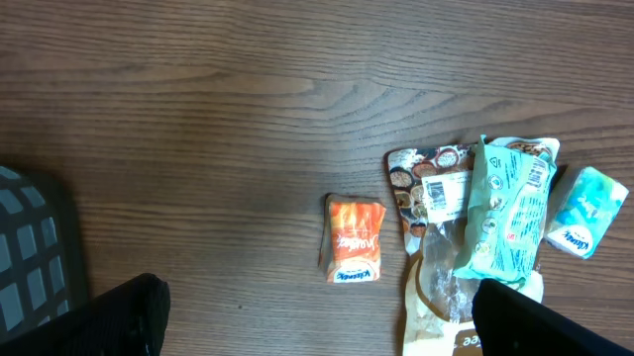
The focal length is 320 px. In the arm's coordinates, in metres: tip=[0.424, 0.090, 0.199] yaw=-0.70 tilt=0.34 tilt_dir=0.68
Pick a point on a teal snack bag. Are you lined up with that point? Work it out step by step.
Teal snack bag: at (513, 168)
Spot straight below the gripper: (301, 188)
Gap right in the picture: about 0.172 m
Gap up in the picture: about 0.024 m
Picture right, in the arm's axes = (cos(yaw), sin(yaw)) = (cos(-0.70), sin(-0.70)) = (0.765, -0.644)
Picture up, in the arm's axes = (-sin(yaw), cos(yaw)) = (0.644, 0.765)
Move = gap right * picture right + gap up * picture up = 0.172 * (0.765, -0.644) + 0.024 * (0.644, 0.765) = (0.147, -0.092) m
Goal = tip + move = (0.424, 0.090) + (0.147, -0.092) = (0.571, -0.002) m
Length of the move = sqrt(0.147^2 + (-0.092)^2) = 0.173 m
Lined up (within 0.02 m)? 0.173 >= 0.02, so no
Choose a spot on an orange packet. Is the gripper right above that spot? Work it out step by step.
Orange packet: at (351, 246)
Spot straight below the gripper: (301, 188)
Gap right in the picture: about 0.041 m
Gap up in the picture: about -0.045 m
Picture right, in the arm's axes = (cos(yaw), sin(yaw)) = (cos(-0.70), sin(-0.70)) = (0.765, -0.644)
Picture up, in the arm's axes = (-sin(yaw), cos(yaw)) = (0.644, 0.765)
Move = gap right * picture right + gap up * picture up = 0.041 * (0.765, -0.644) + (-0.045) * (0.644, 0.765) = (0.002, -0.061) m
Goal = tip + move = (0.424, 0.090) + (0.002, -0.061) = (0.426, 0.029) m
Length of the move = sqrt(0.002^2 + (-0.061)^2) = 0.061 m
Lined up (within 0.02 m)? 0.061 >= 0.02, so no
